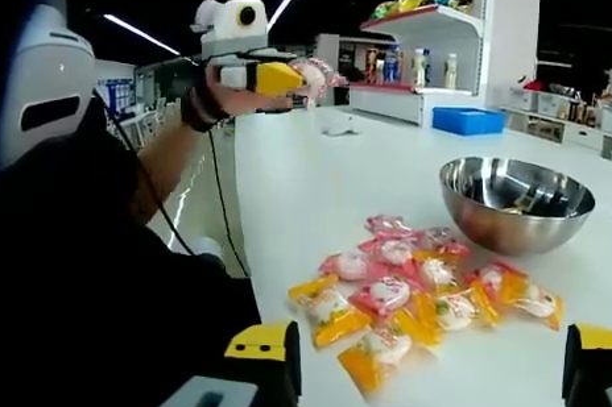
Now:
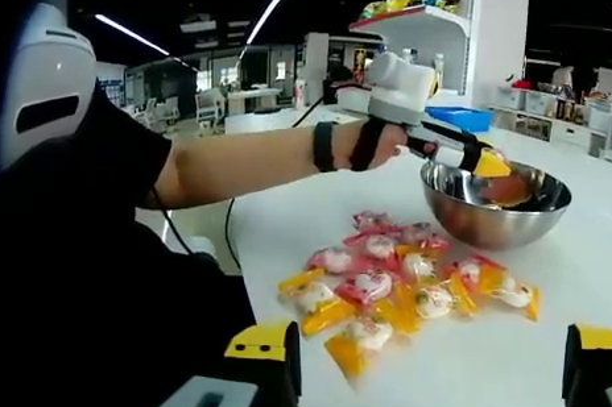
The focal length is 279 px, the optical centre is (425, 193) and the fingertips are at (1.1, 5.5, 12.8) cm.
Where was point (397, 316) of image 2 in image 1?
[416, 328]
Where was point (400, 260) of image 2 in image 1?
[418, 266]
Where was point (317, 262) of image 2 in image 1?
[330, 268]
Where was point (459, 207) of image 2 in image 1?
[479, 211]
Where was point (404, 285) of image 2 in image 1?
[423, 293]
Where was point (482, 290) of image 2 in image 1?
[504, 299]
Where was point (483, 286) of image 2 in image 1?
[505, 295]
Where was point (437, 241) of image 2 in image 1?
[456, 247]
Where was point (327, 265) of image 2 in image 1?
[341, 271]
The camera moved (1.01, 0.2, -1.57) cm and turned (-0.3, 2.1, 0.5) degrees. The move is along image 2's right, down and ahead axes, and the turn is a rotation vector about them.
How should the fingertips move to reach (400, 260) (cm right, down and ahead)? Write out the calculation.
Match in image 1: (418, 266)
Lens distortion: small
With the camera's turn undone = (418, 266) rotated by (0.3, -2.1, -0.5) degrees = (408, 265)
Disparity in x = 408 - 400 = 8 px, too small to triangulate
Estimated depth ≈ 30.2 cm
Right of the camera ≈ -2.8 cm
Down from the camera ≈ 7.4 cm
From the fingertips = (right, down, depth) - fingertips = (-2.8, 7.4, 30.2) - (1.1, 5.5, 12.8) = (-3.9, 1.9, 17.4) cm
Between the fingers? no
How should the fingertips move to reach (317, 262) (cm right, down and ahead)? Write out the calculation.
Match in image 1: (330, 268)
Lens distortion: small
With the camera's turn undone = (330, 268) rotated by (0.3, -2.1, -0.5) degrees = (319, 268)
Disparity in y = 268 - 262 = 6 px, too small to triangulate
Estimated depth ≈ 27.6 cm
Right of the camera ≈ -11.6 cm
Down from the camera ≈ 7.5 cm
From the fingertips = (right, down, depth) - fingertips = (-11.6, 7.5, 27.6) - (1.1, 5.5, 12.8) = (-12.7, 2.0, 14.8) cm
Between the fingers? no
